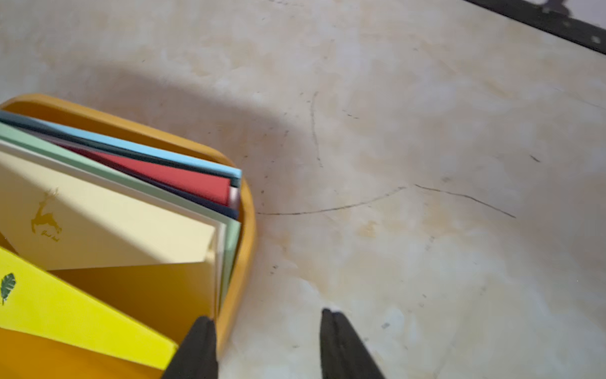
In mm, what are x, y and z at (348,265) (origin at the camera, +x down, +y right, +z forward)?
(48, 30, 255)

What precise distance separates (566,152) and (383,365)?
7.42 inches

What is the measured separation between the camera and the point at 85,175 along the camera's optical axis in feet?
0.640

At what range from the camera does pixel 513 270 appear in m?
0.246

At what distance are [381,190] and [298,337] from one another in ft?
0.372

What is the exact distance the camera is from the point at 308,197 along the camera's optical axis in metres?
0.268

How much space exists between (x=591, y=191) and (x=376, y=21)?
7.71 inches

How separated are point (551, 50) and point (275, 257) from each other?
264 mm

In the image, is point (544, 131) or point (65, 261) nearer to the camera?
point (65, 261)

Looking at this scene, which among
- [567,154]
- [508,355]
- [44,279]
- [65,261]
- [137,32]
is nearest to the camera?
[44,279]

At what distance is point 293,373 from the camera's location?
9.55 inches

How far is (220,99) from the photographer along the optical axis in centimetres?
29.5

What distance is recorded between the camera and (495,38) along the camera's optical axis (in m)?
0.284

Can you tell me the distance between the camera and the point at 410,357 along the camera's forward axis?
24.0 cm

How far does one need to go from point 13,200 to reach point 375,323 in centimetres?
24.8

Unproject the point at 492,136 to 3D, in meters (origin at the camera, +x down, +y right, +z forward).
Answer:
(-0.040, 0.140, 0.266)

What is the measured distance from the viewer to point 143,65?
312 mm

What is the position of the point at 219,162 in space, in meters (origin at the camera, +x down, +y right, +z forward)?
(-0.017, -0.054, 0.210)

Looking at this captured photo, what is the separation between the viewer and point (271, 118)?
286mm

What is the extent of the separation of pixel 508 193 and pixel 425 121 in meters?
0.072

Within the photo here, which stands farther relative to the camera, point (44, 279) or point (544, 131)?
point (544, 131)

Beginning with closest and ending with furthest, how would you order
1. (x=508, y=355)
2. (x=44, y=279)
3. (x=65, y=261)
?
(x=44, y=279)
(x=65, y=261)
(x=508, y=355)

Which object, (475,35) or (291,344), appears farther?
(475,35)
